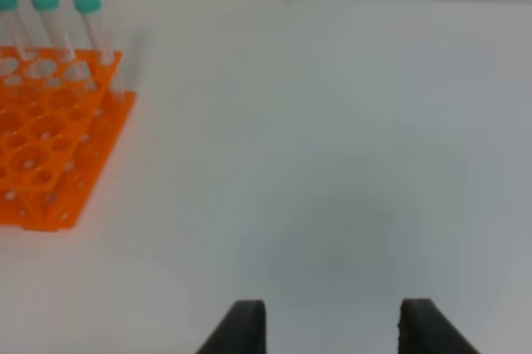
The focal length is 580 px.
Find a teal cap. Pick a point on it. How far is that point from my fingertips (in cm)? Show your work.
Where the fingertips would meet: pixel (332, 343), depth ≈ 12.0 cm
Teal cap: pixel (88, 3), depth ≈ 46.4 cm
Forward = object depth − fingertip depth = 46.4 − 12.0 = 34.4 cm
Right of the fingertips ≈ -17.8 cm
Down from the fingertips ≈ -17.9 cm
Distance = √(forward² + right² + down²) = √(34.4² + (-17.8)² + (-17.9)²) = 42.7 cm
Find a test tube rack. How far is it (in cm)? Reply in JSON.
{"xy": [61, 124], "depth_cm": 45.9}
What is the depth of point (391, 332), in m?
0.388
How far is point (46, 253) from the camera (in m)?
0.434
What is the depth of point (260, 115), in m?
0.535
